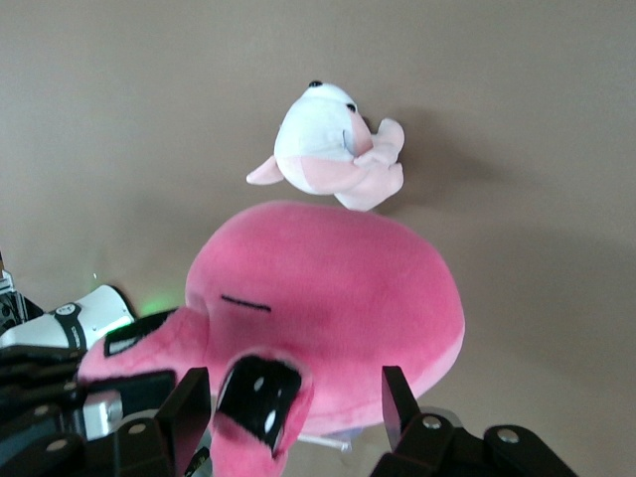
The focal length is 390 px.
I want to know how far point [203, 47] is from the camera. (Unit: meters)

0.614m

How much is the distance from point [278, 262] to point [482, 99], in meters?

0.367m

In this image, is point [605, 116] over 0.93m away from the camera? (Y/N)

N

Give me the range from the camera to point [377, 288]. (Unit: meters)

0.193m

